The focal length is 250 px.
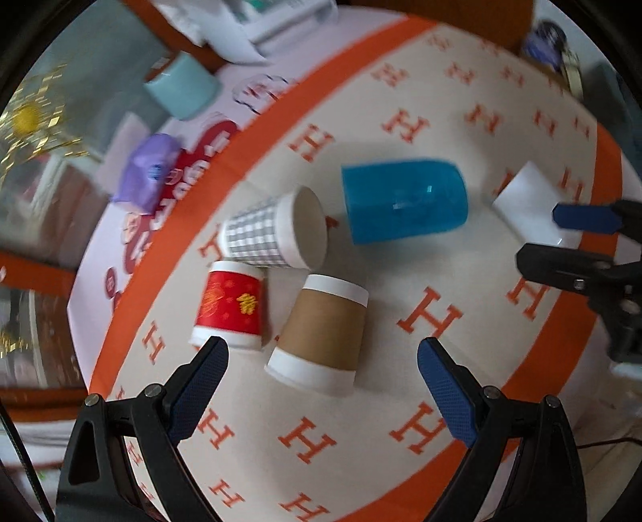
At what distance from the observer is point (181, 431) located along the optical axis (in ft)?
0.210

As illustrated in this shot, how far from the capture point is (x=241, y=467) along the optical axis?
216mm

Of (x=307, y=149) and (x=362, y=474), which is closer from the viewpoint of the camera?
(x=362, y=474)

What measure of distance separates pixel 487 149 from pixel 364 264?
0.204 metres

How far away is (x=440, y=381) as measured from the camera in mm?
88

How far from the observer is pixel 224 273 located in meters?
0.203

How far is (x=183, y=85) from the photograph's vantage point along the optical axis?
28.8cm

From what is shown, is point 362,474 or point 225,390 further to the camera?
point 225,390

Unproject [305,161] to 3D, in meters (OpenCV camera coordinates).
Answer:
(-0.016, -0.128, 0.265)

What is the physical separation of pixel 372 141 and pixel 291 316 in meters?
0.209

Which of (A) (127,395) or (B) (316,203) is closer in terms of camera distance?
(B) (316,203)

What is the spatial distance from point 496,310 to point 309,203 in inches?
7.77

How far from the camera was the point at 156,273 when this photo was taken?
0.982ft

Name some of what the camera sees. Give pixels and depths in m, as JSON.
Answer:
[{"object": "H-patterned cloth", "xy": [433, 133], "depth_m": 0.231}, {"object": "brown cup", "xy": [321, 333], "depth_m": 0.167}, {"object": "red cup", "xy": [230, 304], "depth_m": 0.195}, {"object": "grey checked paper cup", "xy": [277, 229], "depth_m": 0.182}, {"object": "blue translucent cup", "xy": [405, 200], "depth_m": 0.174}]

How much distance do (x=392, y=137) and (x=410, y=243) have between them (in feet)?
0.421

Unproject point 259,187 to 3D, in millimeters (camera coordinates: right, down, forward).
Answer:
(-72, -100, 275)

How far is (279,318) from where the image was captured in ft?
0.781

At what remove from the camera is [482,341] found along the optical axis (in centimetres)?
18.3
